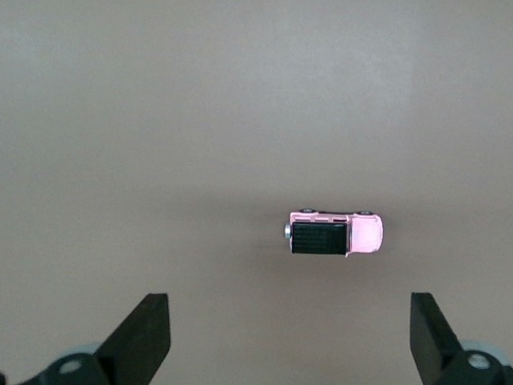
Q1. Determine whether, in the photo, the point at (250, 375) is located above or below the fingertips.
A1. The point at (250, 375) appears below the fingertips in the photo.

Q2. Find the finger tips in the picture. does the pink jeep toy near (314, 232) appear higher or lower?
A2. The pink jeep toy near (314, 232) is higher in the picture.

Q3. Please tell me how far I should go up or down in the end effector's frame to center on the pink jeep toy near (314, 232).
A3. For the arm to point straight at the pink jeep toy near (314, 232), its up/down shift in the gripper's frame is 7.9 cm down.

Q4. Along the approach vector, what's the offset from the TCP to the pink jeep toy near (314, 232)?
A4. The pink jeep toy near (314, 232) is 35.6 cm ahead.

